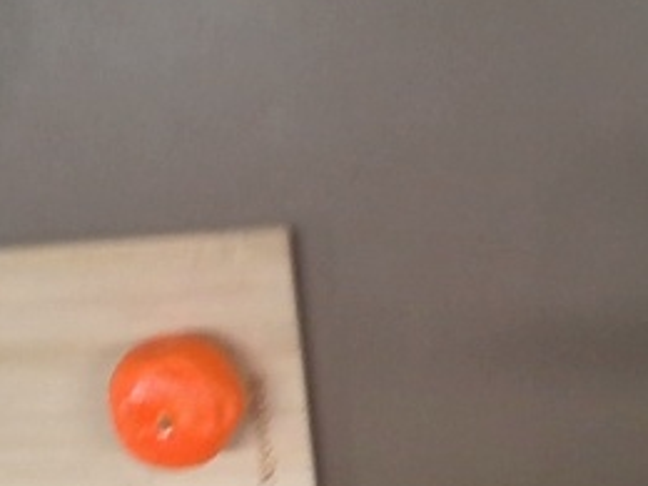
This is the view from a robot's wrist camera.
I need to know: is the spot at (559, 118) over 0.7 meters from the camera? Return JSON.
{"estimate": false}

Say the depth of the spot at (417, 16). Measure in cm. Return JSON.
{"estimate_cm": 52.7}

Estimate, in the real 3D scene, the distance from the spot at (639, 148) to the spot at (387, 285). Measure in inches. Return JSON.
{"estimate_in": 6.1}

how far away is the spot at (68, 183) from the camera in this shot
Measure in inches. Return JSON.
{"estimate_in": 22.3}

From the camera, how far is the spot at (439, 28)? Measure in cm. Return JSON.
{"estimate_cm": 52.7}

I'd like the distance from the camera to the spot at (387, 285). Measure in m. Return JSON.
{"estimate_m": 0.556}

